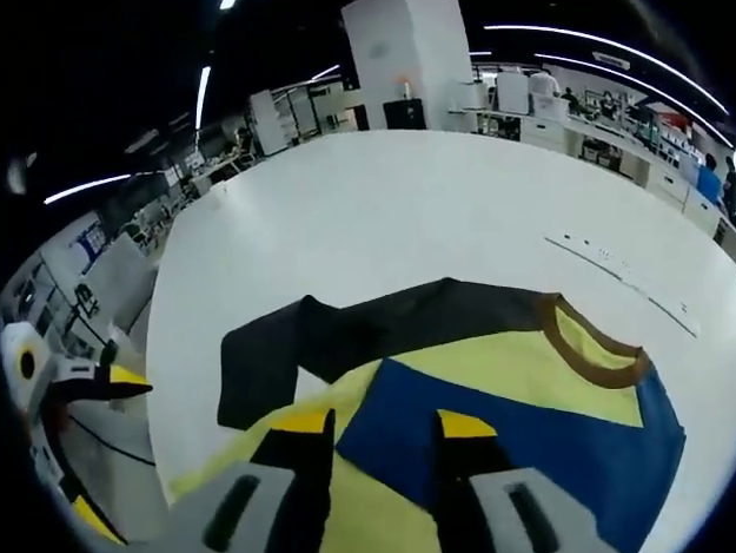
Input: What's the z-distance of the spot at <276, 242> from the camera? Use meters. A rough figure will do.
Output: It's 0.42m away.
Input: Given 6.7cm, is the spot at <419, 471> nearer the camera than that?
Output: Nope
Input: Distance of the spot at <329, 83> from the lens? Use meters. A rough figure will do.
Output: 4.10m.
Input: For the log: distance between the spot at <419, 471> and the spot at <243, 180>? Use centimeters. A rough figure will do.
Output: 127cm or so.
